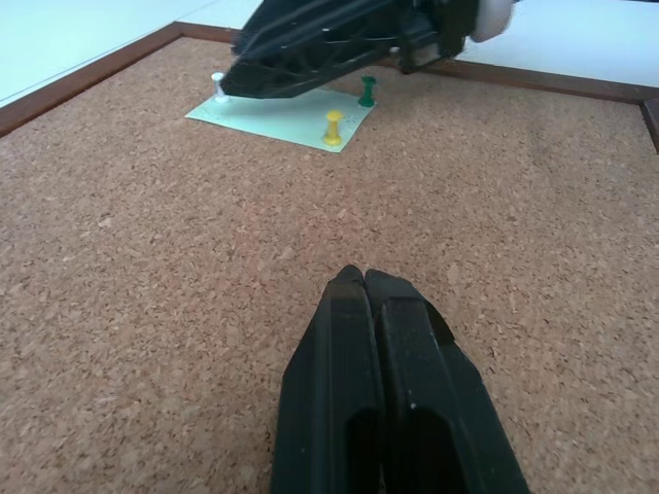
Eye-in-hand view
Out of the yellow pushpin seen at (332, 126) and the surface at (27, 261), which one is the farther away?
=> yellow pushpin seen at (332, 126)
Out of the surface at (57, 216) and the green pushpin seen at (368, 93), which one is the farther away?
=> green pushpin seen at (368, 93)
Out of the surface at (111, 59) and the surface at (70, 462), which one is the farther away?
=> surface at (111, 59)
What's the distance to the surface at (102, 300) from the camera position (meters)? Round it.
=> 0.11
Depth of the surface at (559, 333) from the viewer (meters)? Round it.
=> 0.10
does the surface at (477, 316) exceed 0.18 m in distance from the camera
Return a boolean.
=> false
How far is the surface at (102, 300) away from the yellow pushpin seen at (332, 126) (meters)? Round it.
=> 0.10
